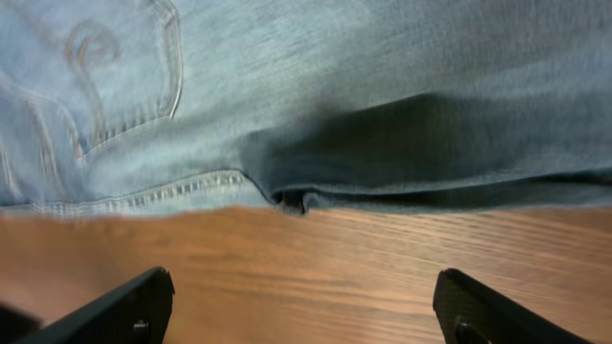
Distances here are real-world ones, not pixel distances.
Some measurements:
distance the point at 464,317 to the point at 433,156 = 3.2 inches
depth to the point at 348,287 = 9.2 inches
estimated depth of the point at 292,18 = 5.9 inches
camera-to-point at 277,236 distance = 9.4 inches
